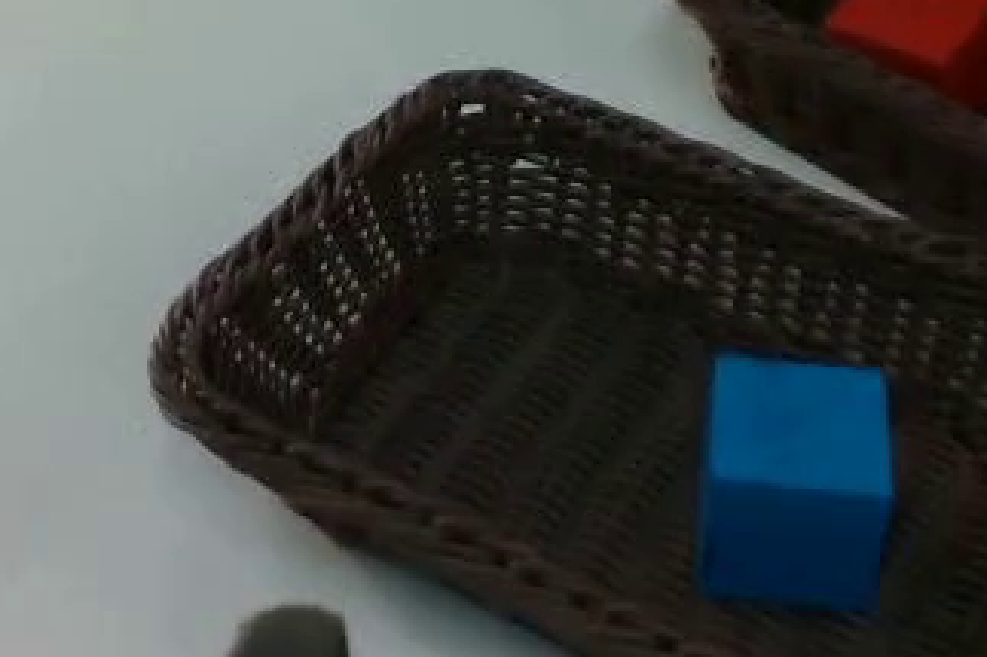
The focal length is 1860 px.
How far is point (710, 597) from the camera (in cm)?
54.1
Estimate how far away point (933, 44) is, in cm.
66.4
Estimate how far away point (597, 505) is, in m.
0.565
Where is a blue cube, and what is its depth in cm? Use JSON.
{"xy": [799, 481], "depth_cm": 50.8}
